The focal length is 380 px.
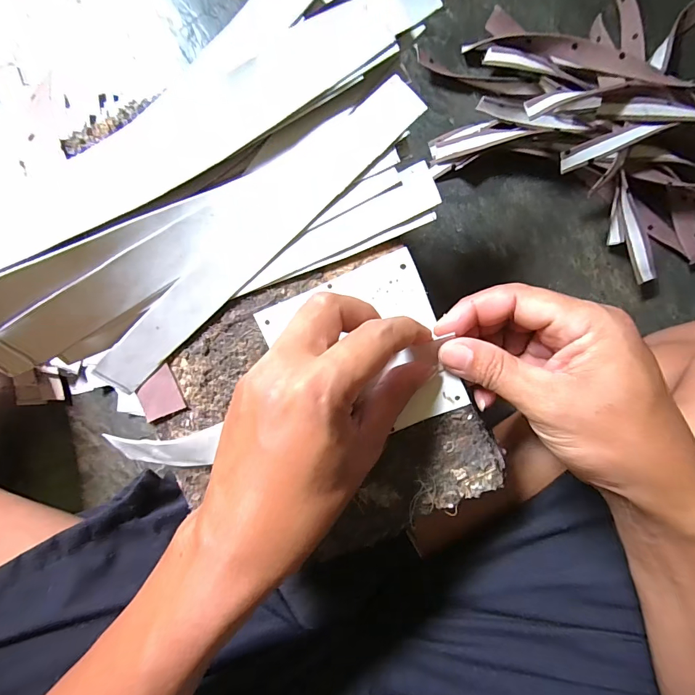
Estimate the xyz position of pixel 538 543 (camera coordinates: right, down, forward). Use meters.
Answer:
(0.149, 0.152, 0.296)

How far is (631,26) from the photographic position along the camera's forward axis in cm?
35.8

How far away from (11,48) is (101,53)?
9.6cm

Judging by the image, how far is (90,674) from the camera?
177 mm

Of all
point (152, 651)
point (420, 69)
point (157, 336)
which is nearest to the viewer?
point (152, 651)

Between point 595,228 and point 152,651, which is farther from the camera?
point 595,228

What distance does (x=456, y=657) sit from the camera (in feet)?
0.947

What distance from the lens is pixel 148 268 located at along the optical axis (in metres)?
0.217

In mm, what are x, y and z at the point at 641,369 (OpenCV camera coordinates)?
(136, 10, 177)

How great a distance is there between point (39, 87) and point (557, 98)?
1.606 feet

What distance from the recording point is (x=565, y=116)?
1.165 ft

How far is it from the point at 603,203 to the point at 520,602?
0.369 meters

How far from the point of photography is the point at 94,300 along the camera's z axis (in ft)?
0.691

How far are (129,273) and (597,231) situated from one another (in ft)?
1.374

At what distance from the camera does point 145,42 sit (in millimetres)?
392

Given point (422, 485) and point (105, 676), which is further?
point (422, 485)

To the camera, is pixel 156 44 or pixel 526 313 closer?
pixel 526 313

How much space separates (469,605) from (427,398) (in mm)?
193

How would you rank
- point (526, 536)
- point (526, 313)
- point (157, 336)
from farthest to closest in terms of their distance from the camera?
1. point (526, 536)
2. point (157, 336)
3. point (526, 313)

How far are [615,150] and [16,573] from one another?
57.3 centimetres

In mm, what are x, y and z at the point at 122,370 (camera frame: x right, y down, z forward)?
(-138, 14, 235)

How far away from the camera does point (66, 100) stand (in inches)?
14.88

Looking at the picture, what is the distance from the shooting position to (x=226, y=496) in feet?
0.565
